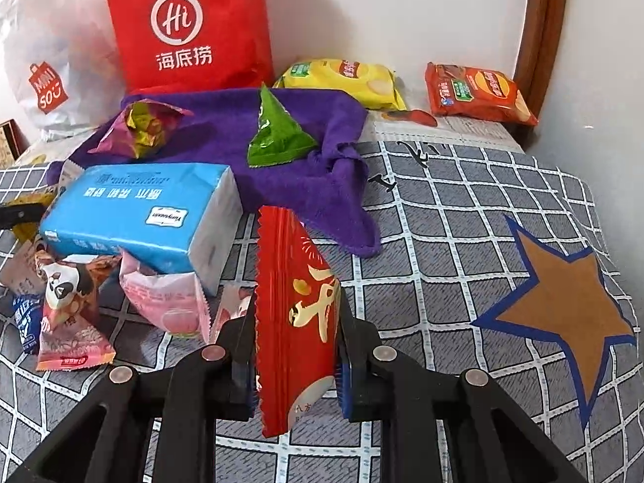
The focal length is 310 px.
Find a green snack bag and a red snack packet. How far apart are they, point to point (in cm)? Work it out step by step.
Green snack bag: at (275, 132), depth: about 29.1 cm
Red snack packet: at (293, 320), depth: about 7.7 cm
Offset in the image plane: about 11.3 cm
Depth offset = 29.1 - 7.7 = 21.4 cm
Straight-line distance = sqrt(offset in the image plane^2 + depth offset^2) = sqrt(11.3^2 + 21.4^2) = 24.2 cm
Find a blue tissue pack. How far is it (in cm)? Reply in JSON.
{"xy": [146, 218], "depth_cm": 18.0}
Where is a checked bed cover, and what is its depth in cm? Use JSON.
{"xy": [465, 228], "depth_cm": 23.6}
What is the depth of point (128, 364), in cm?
16.3
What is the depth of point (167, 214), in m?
0.18
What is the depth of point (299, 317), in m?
0.08
